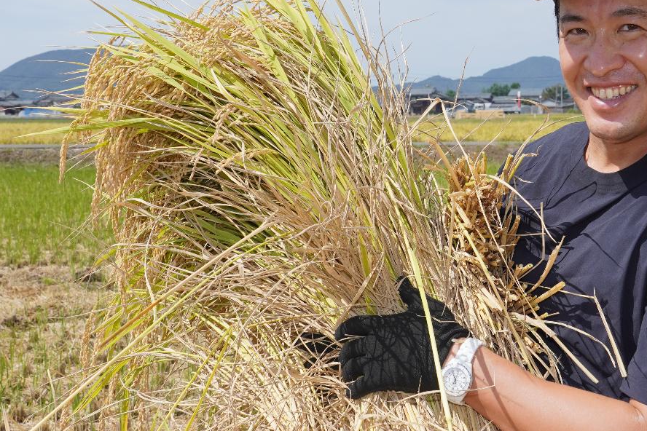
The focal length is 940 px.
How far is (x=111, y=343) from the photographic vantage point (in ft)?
5.14

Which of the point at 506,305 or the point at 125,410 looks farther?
the point at 125,410

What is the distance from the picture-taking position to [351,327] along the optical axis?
136cm

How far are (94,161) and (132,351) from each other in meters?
0.47

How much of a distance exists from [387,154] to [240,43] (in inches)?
13.3

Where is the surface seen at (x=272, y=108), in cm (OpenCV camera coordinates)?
(-8, -17, 156)

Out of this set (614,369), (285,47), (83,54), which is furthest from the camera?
(83,54)

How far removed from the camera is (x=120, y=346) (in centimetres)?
217

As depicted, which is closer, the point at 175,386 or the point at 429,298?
the point at 429,298

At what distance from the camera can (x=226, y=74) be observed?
5.31 feet

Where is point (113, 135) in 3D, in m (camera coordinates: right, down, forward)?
(-0.36, -0.14, 1.72)

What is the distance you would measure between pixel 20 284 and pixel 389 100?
6.57 m

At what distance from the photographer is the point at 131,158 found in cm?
174

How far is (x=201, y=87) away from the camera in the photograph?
63.9 inches

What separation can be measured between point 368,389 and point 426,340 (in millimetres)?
109

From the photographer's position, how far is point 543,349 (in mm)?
1372

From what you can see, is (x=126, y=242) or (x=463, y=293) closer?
(x=463, y=293)

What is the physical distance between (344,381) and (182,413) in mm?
666

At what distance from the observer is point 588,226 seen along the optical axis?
1415 millimetres

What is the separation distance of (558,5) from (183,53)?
0.61 metres

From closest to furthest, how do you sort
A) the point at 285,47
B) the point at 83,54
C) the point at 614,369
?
the point at 614,369 < the point at 285,47 < the point at 83,54

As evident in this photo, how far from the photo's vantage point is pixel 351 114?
1.52 metres

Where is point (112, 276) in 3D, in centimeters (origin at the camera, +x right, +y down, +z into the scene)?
(-39, 11, 185)
